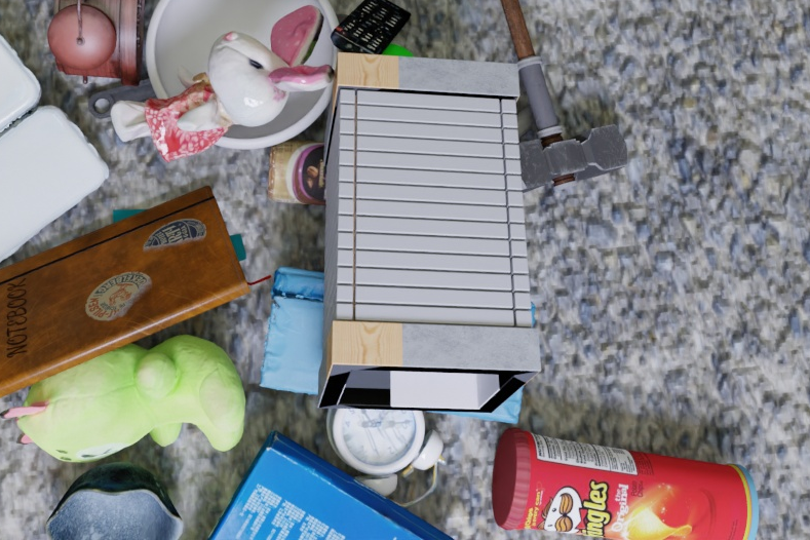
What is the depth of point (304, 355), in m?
0.79
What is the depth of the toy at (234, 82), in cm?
78.5
